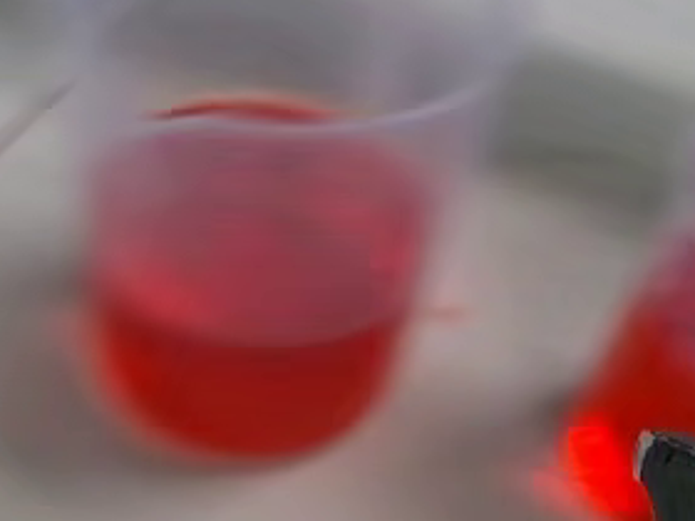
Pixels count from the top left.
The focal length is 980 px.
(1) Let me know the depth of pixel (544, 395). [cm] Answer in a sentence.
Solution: From where the picture was taken, pixel (544, 395) is about 26.8 cm away.
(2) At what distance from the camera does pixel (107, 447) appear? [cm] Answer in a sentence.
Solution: The photo places pixel (107, 447) at a depth of 23.8 cm.
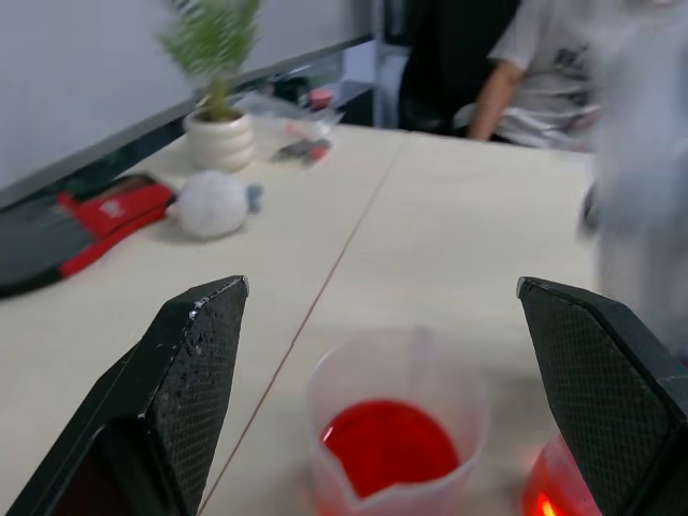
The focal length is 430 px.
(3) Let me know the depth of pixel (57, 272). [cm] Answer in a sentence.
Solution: From where the picture was taken, pixel (57, 272) is about 42.5 cm away.
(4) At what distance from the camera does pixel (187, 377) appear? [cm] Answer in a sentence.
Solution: The photo places pixel (187, 377) at a depth of 6.7 cm.
